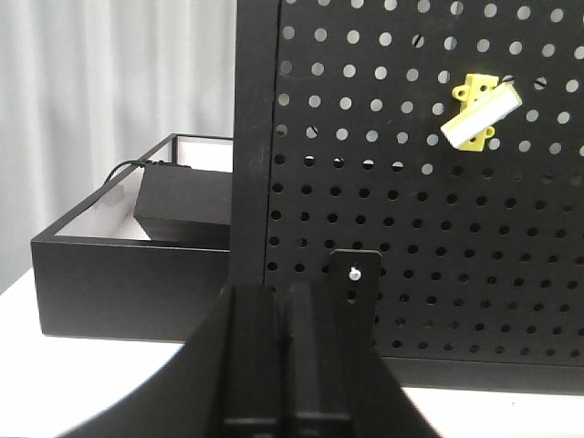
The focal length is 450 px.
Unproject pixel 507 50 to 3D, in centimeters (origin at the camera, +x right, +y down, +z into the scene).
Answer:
(10.8, -7.1, 21.7)

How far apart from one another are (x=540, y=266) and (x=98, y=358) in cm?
27.3

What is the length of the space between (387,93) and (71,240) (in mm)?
211

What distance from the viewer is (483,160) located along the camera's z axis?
0.234 m

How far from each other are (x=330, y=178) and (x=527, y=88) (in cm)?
10.5

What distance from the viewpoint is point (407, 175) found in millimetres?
238

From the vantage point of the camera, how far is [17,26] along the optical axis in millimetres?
853

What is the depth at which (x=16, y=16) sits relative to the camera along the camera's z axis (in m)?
0.847

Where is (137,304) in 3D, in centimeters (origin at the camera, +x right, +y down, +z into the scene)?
(-9.4, 7.0, 29.7)

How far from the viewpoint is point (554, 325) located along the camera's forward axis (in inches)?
10.47

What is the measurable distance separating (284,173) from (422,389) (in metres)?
0.165

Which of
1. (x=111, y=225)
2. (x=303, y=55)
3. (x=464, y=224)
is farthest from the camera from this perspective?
(x=111, y=225)

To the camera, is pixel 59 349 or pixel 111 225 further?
pixel 111 225

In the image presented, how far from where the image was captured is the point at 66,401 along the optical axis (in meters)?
0.260

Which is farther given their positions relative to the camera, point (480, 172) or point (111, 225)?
point (111, 225)

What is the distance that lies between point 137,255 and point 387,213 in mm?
157

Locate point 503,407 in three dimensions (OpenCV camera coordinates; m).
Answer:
(0.135, 0.127, 0.275)

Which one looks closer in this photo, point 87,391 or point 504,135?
point 504,135

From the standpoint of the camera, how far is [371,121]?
22.9 centimetres

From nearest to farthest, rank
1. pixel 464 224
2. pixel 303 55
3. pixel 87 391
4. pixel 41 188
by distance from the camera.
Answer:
1. pixel 303 55
2. pixel 464 224
3. pixel 87 391
4. pixel 41 188

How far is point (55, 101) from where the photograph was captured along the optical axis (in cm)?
90.1

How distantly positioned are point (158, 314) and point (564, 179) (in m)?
0.253

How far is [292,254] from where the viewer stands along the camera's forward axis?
9.91 inches
